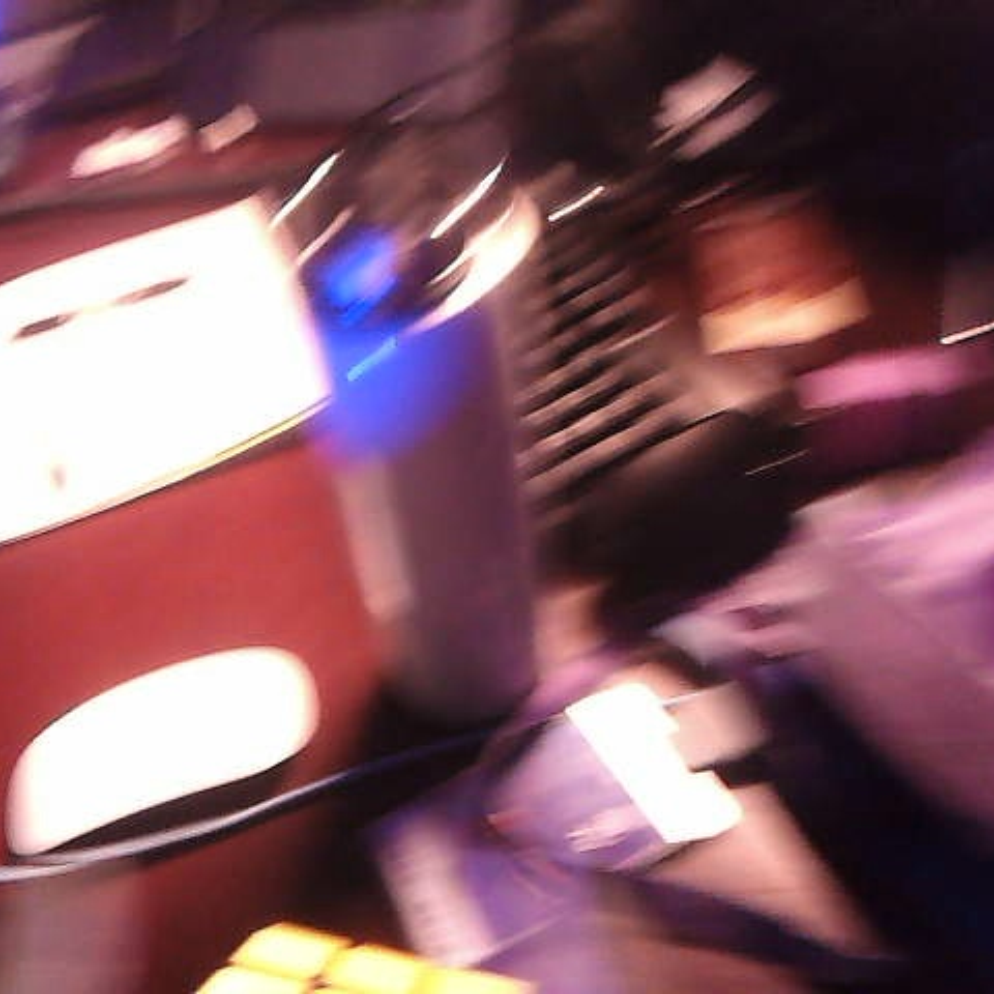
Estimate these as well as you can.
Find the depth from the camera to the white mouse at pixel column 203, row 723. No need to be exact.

About 37 centimeters

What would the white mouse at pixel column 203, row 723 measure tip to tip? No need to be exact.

About 13 centimeters

